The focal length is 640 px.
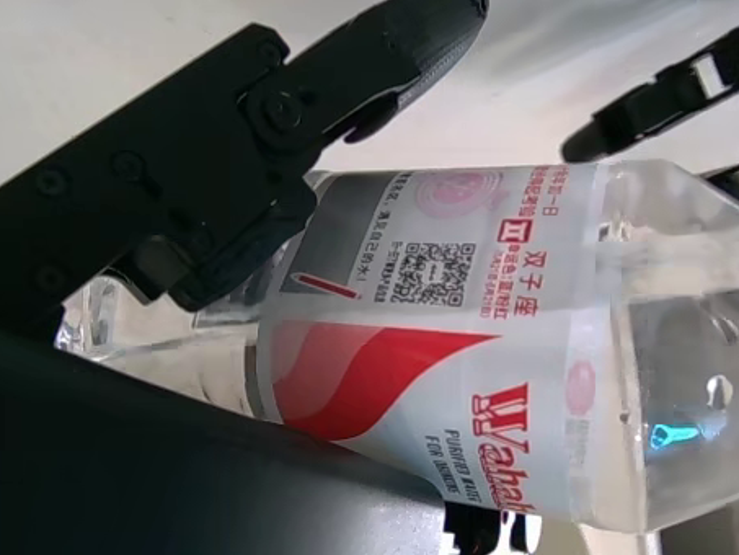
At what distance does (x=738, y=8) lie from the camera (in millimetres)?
271

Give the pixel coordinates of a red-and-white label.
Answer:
(470, 371)

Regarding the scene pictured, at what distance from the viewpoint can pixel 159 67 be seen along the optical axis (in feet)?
0.835

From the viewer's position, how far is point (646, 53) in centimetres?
30.3

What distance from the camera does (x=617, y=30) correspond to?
0.902 ft

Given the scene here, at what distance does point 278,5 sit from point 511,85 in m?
0.143

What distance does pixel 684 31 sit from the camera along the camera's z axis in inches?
11.13

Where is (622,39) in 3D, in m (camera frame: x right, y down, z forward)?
(0.112, -0.105, 0.285)

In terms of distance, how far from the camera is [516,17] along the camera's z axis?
0.255 m

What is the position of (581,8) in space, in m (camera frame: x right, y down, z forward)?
(0.083, -0.105, 0.254)

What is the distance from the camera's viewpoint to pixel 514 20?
0.844 feet

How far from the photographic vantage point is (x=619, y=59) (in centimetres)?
30.6
